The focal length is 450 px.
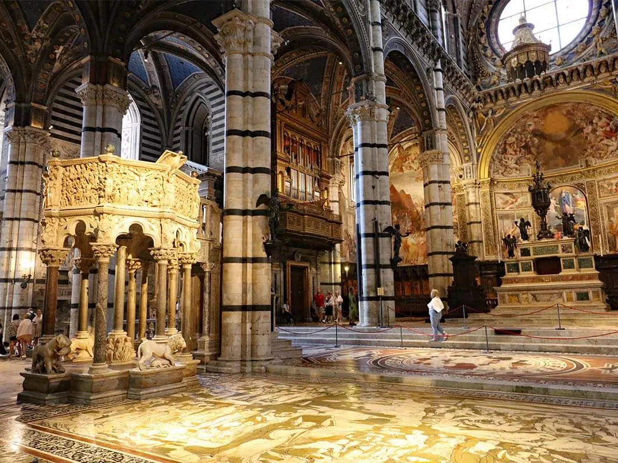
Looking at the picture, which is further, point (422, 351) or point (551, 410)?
point (422, 351)

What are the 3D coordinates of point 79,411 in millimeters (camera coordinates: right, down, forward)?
(-2612, 2052, 5197)

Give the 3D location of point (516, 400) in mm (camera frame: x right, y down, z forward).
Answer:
(2382, 1945, 5114)

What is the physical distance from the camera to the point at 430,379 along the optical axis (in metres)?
6.13

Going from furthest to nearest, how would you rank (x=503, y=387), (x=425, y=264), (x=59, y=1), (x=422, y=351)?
1. (x=425, y=264)
2. (x=59, y=1)
3. (x=422, y=351)
4. (x=503, y=387)

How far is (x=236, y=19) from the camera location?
29.6ft

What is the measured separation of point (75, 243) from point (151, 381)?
264 centimetres

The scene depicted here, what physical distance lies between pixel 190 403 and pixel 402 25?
617 inches

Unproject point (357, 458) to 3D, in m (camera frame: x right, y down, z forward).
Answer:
(0.36, 1.69, 3.35)

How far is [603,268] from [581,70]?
353 inches

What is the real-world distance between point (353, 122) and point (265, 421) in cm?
1163

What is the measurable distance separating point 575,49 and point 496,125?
472 centimetres

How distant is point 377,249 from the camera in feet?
44.8

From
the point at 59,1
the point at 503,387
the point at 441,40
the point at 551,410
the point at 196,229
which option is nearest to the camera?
the point at 551,410

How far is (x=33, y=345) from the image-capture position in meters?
12.1

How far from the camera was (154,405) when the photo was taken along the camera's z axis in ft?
17.9

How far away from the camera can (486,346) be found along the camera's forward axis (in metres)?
9.52

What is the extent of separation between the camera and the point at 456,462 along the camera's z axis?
3203 millimetres

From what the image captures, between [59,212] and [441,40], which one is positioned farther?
[441,40]

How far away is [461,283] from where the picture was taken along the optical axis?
55.4ft

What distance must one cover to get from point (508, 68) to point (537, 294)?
888 cm

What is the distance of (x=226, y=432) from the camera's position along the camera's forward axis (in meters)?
4.16

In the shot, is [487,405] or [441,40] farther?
[441,40]
